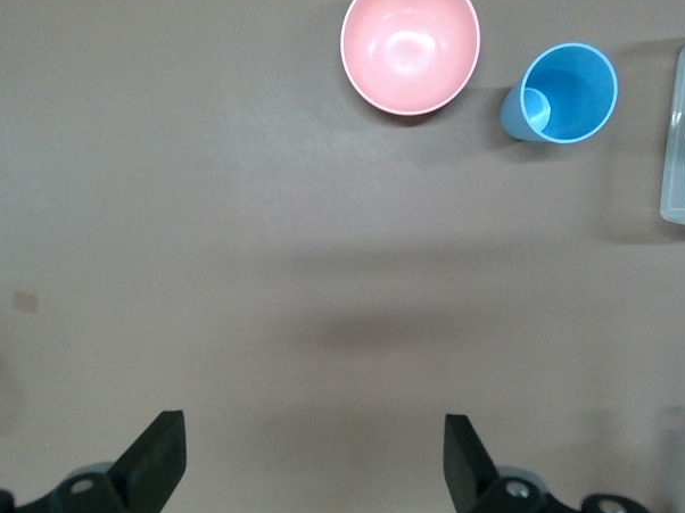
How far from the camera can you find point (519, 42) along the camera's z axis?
1.543 ft

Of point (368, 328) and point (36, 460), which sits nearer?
point (368, 328)

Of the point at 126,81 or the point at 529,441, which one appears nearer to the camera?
the point at 126,81

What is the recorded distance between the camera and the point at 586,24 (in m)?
0.46

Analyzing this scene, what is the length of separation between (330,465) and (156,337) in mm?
273

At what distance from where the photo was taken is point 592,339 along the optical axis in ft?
1.70

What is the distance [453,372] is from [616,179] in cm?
28.9

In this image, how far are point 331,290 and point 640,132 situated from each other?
1.268 ft

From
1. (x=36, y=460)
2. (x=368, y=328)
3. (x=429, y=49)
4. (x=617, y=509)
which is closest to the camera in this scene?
(x=617, y=509)

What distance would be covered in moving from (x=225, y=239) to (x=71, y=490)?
1.405 feet

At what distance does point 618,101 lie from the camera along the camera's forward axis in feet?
1.56

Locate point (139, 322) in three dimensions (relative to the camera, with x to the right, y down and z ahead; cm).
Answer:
(-24.9, 8.1, 53.9)

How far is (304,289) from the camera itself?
0.52m

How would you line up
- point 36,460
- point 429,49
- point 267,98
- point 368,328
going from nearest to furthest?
point 429,49 → point 267,98 → point 368,328 → point 36,460

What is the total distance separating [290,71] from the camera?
0.49m

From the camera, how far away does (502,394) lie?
53.3 centimetres

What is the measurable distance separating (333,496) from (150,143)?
19.39 inches

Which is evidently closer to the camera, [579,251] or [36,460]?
[579,251]

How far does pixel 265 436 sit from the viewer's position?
1.825 feet

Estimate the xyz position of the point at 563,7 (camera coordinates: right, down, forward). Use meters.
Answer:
(0.234, -0.264, 0.463)

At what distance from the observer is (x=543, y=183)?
1.616 ft

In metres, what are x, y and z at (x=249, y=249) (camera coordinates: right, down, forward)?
(-0.109, -0.008, 0.518)

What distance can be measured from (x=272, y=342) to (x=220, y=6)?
1.258 ft
